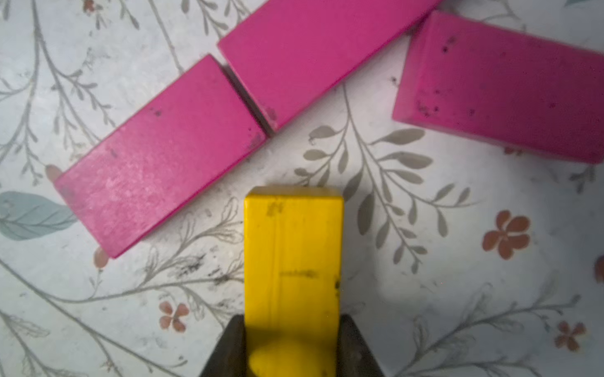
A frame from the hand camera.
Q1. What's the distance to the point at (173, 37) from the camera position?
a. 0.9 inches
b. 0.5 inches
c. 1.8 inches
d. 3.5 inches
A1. d

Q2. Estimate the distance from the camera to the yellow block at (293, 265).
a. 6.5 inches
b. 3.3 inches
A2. b

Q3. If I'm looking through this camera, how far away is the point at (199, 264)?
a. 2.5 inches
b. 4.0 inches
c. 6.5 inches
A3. b

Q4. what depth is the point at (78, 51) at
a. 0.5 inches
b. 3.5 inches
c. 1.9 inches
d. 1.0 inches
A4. b

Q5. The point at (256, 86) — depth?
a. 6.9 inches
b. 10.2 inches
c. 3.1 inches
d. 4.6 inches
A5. c

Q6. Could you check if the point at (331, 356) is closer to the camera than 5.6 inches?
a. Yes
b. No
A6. a

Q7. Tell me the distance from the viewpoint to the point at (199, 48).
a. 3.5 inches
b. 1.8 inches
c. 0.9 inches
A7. a

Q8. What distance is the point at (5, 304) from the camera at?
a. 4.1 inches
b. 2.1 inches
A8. a

